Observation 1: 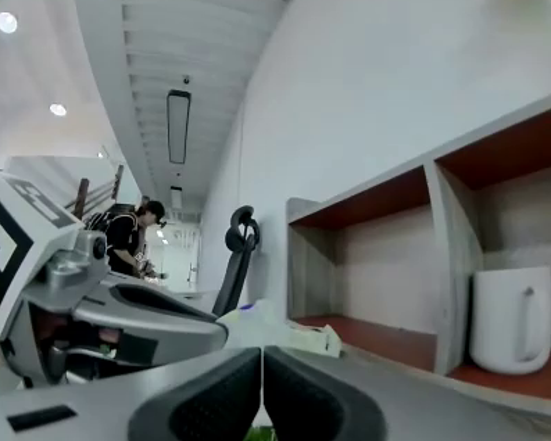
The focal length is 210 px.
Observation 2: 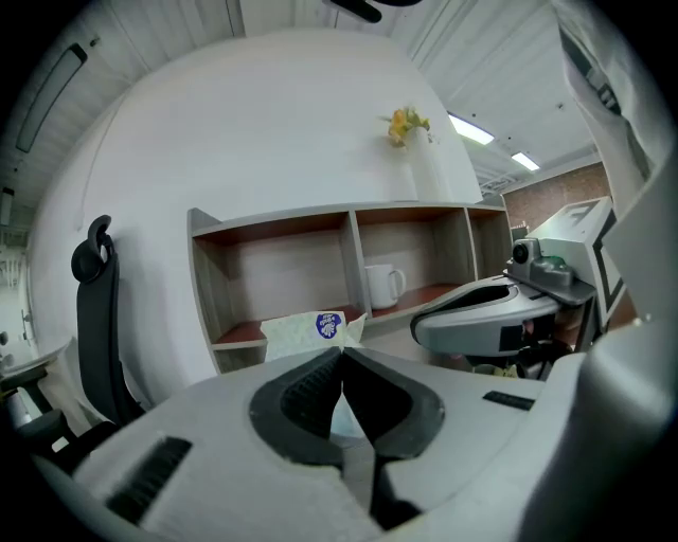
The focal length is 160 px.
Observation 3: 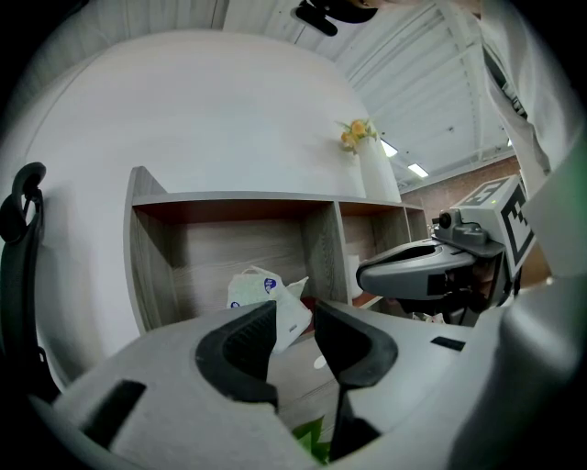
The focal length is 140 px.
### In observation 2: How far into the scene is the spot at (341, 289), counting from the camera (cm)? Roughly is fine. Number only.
41

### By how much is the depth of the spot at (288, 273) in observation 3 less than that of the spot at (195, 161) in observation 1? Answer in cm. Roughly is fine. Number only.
281

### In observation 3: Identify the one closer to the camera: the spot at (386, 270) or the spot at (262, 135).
spot at (386, 270)

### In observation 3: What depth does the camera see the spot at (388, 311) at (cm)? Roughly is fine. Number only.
42

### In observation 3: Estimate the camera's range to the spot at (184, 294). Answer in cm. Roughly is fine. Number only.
22

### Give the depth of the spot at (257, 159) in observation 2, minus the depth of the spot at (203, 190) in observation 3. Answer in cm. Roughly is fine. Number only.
11

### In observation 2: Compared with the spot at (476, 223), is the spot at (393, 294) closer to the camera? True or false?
true

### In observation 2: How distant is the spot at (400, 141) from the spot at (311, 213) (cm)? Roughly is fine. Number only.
40

